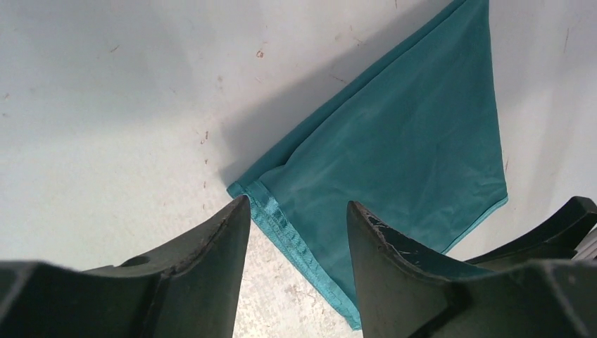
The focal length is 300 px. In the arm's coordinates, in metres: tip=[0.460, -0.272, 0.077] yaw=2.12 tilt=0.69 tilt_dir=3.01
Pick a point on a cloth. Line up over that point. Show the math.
Cloth: pixel (394, 149)
Where the gripper would land: (254, 167)
Offset right in the image ≈ 0.120 m
Offset up in the image ≈ -0.004 m
Image right, in the arm's axes = (cos(yaw), sin(yaw)) = (cos(2.12), sin(2.12)) = (-0.522, 0.853)
Image up, in the arm's axes = (-sin(yaw), cos(yaw)) = (-0.853, -0.522)
Move = offset right · image right + offset up · image up = 0.120 · (-0.522, 0.853) + (-0.004) · (-0.853, -0.522) = (-0.059, 0.104) m
New position = tip + move = (0.460, -0.272) + (-0.059, 0.104) = (0.401, -0.168) m
Distance to move = √((-0.059)² + 0.104²) = 0.120 m
Already lined up (within 0.02 m)? 0.120 ≥ 0.02, so no
